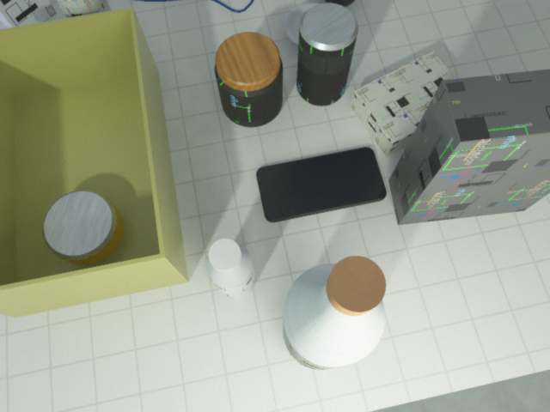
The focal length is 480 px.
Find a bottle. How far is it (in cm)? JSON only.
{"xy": [334, 313], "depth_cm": 27.5}
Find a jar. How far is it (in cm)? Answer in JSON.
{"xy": [249, 79], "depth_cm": 53.5}
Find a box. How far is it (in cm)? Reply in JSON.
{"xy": [399, 100], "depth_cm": 59.2}
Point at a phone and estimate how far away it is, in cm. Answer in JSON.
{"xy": [320, 184], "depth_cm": 58.6}
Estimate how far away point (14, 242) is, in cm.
56.5
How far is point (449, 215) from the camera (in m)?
0.561
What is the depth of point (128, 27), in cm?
56.4
